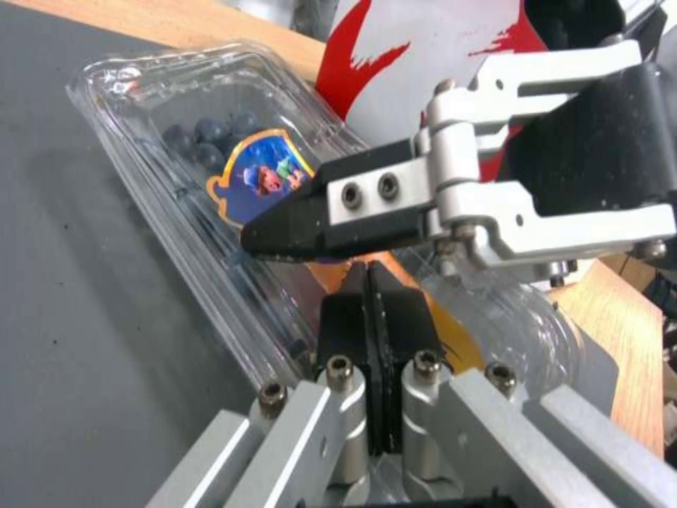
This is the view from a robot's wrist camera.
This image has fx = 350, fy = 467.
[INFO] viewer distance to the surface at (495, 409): 7.5 cm
